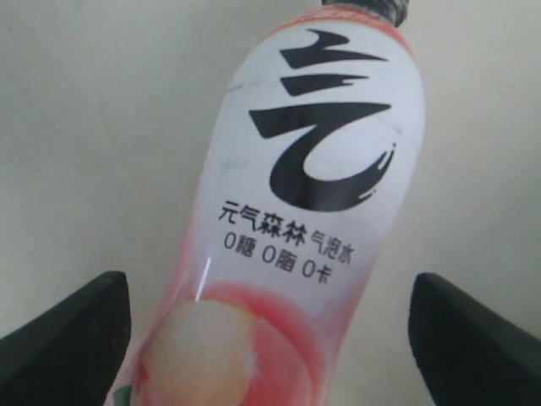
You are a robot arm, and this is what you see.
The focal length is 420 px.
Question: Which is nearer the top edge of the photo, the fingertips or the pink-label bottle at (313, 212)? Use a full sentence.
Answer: The pink-label bottle at (313, 212) is closer to the top edge than the fingertips.

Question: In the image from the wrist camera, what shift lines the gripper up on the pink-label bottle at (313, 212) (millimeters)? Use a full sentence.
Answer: Getting the TCP in line with the pink-label bottle at (313, 212) takes 10 mm right and 29 mm up.

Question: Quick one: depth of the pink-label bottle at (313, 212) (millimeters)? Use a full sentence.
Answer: The camera is separated from the pink-label bottle at (313, 212) by 110 mm.

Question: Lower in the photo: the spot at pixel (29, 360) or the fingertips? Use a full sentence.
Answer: The spot at pixel (29, 360) is lower in the photo.

